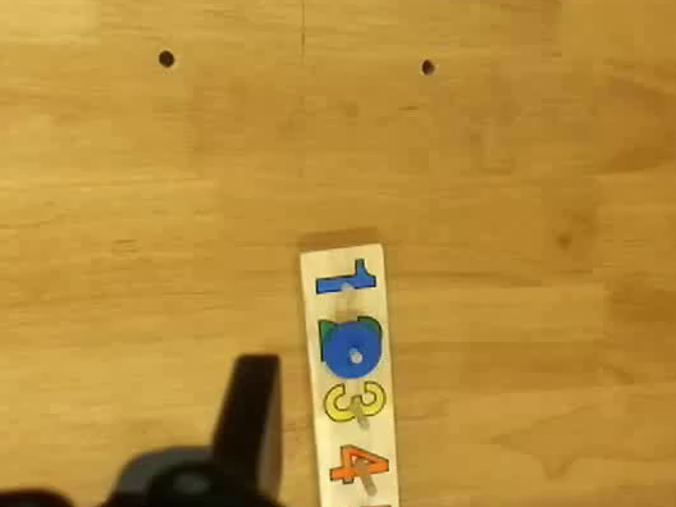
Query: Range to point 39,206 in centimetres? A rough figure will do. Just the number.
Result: 56
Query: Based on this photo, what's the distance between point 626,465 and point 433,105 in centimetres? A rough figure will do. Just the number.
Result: 30
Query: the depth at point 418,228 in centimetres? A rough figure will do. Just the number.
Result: 61
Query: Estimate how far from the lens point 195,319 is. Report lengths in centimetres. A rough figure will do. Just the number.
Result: 60
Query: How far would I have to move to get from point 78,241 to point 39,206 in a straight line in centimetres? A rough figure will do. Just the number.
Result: 3
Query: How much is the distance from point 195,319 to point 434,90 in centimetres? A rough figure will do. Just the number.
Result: 21
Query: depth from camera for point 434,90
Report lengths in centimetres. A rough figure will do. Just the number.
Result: 59
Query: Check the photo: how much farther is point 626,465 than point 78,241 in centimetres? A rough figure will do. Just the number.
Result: 11
